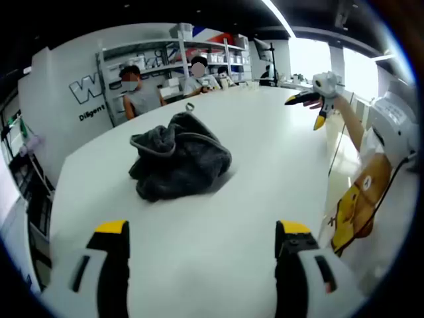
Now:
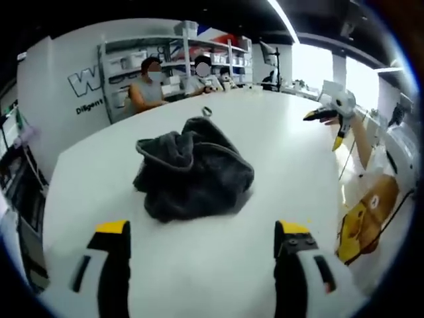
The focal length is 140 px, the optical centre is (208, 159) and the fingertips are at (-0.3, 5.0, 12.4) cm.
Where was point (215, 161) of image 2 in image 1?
[195, 148]
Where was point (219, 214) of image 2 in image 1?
[199, 194]
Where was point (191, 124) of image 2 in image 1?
[176, 119]
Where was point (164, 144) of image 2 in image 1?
[151, 137]
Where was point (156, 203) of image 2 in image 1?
[145, 184]
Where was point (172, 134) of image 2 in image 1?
[158, 127]
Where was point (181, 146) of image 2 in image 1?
[164, 136]
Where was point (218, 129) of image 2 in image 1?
[199, 121]
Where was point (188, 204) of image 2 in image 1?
[171, 184]
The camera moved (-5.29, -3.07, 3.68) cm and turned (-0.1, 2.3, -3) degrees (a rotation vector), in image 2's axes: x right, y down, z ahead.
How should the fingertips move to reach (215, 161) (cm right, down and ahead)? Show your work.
Same point in image 1: (195, 148)
Lens distortion: small
Corrected for the turn = (195, 148) rotated by (0.1, -2.3, 3) degrees = (190, 147)
Parallax in x = 190 - 215 = -25 px
Pixels from centre = 190 - 208 = -18 px
Depth = (focal length × move right - pixels from centre × move ahead) / parallax = (140 × (-5.29) - (-18) × 3.68) / (-25) = (-740.6 - (-66.24)) / (-25) = -674.36 / (-25) = 27.0 cm
Right of the camera ≈ 1.5 cm
Down from the camera ≈ 0.6 cm
Offset = (right, down, depth) - fingertips = (1.5, 0.6, 27.0) - (-0.3, 5.0, 12.4) = (1.8, -4.4, 14.6) cm
Between the fingers? no
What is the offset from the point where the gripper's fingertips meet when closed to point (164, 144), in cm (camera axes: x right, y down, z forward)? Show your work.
Same point in image 1: (151, 137)
Lens distortion: too large to triangulate
Depth ≈ 24.3 cm
Right of the camera ≈ -7.9 cm
Down from the camera ≈ -2.5 cm
Offset = (right, down, depth) - fingertips = (-7.9, -2.5, 24.3) - (-0.3, 5.0, 12.4) = (-7.6, -7.5, 11.9) cm
Between the fingers? no
